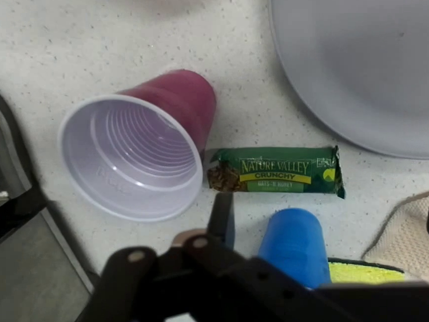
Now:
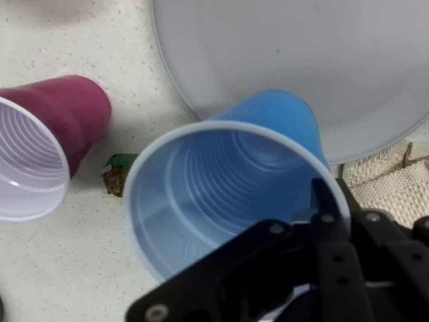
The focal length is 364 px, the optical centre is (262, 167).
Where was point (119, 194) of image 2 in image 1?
[220, 188]
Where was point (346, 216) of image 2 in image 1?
on the gripper
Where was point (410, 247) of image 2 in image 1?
on the gripper
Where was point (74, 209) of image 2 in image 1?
hidden
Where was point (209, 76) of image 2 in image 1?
[322, 64]
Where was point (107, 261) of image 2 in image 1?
hidden
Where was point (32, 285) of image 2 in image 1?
hidden
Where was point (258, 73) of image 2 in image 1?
[376, 59]
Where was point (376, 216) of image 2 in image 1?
on the gripper
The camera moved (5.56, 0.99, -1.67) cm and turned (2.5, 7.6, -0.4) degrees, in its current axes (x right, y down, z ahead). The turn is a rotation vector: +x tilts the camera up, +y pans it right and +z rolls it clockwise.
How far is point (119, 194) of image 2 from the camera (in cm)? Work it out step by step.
Match in image 1: (220, 188)
Lens distortion: small
Without the rotation = (220, 188) rotated by (-2.5, -7.6, 0.4) degrees = (170, 204)
Parallax in x = 170 - 119 = 51 px
Pixels from centre = 170 - 262 = -92 px
Depth = (focal length * move right - pixels from centre * move ahead) / parallax = (364 * 5.56 - (-92) * (-1.67)) / 51 = (2023.84 - 153.64) / 51 = 1870.2 / 51 = 36.7 cm
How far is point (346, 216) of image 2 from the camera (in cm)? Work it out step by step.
Match in image 1: it moves with the camera, so can't triangulate
Depth ~ 13.3 cm
